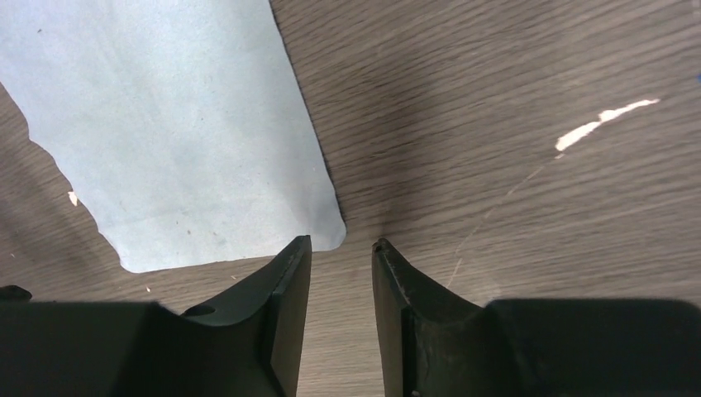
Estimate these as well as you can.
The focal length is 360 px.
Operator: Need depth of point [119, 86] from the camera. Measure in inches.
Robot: around 5.8 inches
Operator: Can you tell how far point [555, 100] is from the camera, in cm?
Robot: around 11.3 centimetres
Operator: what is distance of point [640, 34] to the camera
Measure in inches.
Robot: around 4.0 inches
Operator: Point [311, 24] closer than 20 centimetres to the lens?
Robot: yes
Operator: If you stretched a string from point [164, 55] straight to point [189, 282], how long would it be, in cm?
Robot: around 11.6 centimetres
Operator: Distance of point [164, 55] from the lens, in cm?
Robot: around 13.6 centimetres
